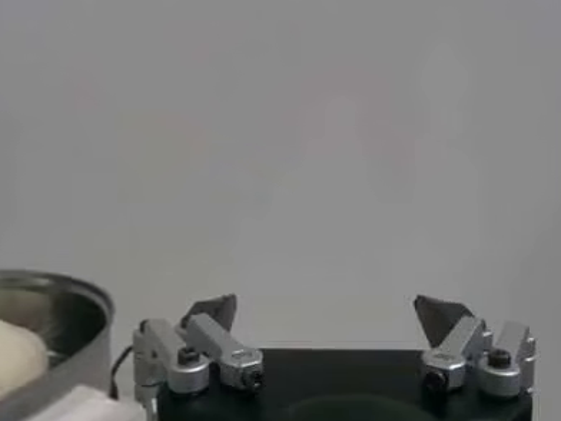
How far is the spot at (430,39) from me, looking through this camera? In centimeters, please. About 48.9 cm from the camera.
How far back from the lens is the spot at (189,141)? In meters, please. Roughly 0.583 m from the viewpoint.
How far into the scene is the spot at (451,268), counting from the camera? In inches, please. Roughly 20.5 in from the viewpoint.
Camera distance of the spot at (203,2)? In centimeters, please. 55.4 cm, roughly.
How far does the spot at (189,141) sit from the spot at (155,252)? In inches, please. My estimate is 5.9 in.
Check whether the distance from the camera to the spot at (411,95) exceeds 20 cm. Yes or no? Yes.
